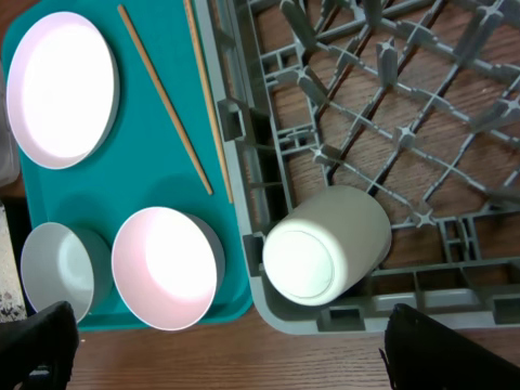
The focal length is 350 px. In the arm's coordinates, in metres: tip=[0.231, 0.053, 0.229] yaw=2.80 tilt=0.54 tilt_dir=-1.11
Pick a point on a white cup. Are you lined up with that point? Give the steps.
White cup: at (327, 244)
Where the gripper would land: (313, 242)
Offset right in the picture ≈ 0.009 m
Offset up in the picture ≈ 0.000 m
Picture right, in the arm's axes = (cos(yaw), sin(yaw)) = (cos(2.80), sin(2.80)) = (-0.942, 0.335)
Picture up, in the arm's axes = (-sin(yaw), cos(yaw)) = (-0.335, -0.942)
Move = offset right × picture right + offset up × picture up = 0.009 × (-0.942, 0.335) + 0.000 × (-0.335, -0.942) = (-0.008, 0.003) m
Target = tip + move = (0.231, 0.053) + (-0.008, 0.003) = (0.223, 0.056) m
Length of the move = √((-0.008)² + 0.003²) = 0.009 m
Lined up (within 0.02 m)? 0.009 < 0.02, so yes
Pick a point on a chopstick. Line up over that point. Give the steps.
Chopstick: at (171, 113)
Where the gripper would land: (313, 242)
Offset right in the picture ≈ -0.172 m
Offset up in the picture ≈ 0.104 m
Picture right, in the arm's axes = (cos(yaw), sin(yaw)) = (cos(2.80), sin(2.80)) = (-0.942, 0.335)
Picture up, in the arm's axes = (-sin(yaw), cos(yaw)) = (-0.335, -0.942)
Move = offset right × picture right + offset up × picture up = -0.172 × (-0.942, 0.335) + 0.104 × (-0.335, -0.942) = (0.127, -0.156) m
Target = tip + move = (0.231, 0.053) + (0.127, -0.156) = (0.358, -0.103) m
Length of the move = √(0.127² + (-0.156)²) = 0.201 m
Already lined up (within 0.02 m)? 0.201 ≥ 0.02, so no
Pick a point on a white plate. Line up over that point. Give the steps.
White plate: at (63, 81)
Where the gripper would land: (313, 242)
Offset right in the picture ≈ -0.334 m
Offset up in the picture ≈ 0.153 m
Picture right, in the arm's axes = (cos(yaw), sin(yaw)) = (cos(2.80), sin(2.80)) = (-0.942, 0.335)
Picture up, in the arm's axes = (-sin(yaw), cos(yaw)) = (-0.335, -0.942)
Move = offset right × picture right + offset up × picture up = -0.334 × (-0.942, 0.335) + 0.153 × (-0.335, -0.942) = (0.263, -0.256) m
Target = tip + move = (0.231, 0.053) + (0.263, -0.256) = (0.494, -0.203) m
Length of the move = √(0.263² + (-0.256)²) = 0.367 m
Already lined up (within 0.02 m)? 0.367 ≥ 0.02, so no
